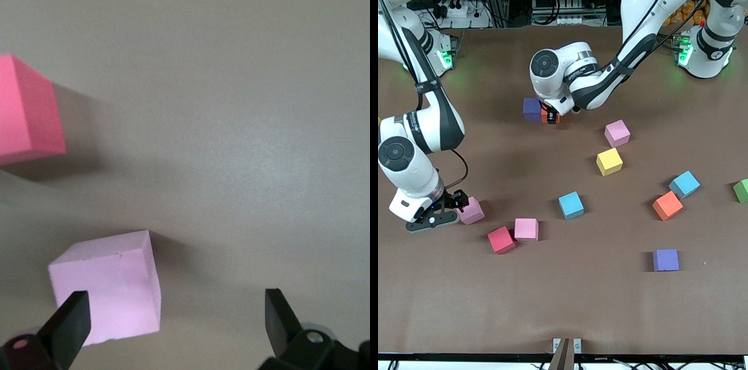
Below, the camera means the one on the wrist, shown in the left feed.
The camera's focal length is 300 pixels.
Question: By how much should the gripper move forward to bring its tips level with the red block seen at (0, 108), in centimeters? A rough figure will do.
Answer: approx. 3cm

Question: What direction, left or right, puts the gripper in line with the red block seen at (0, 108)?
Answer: left

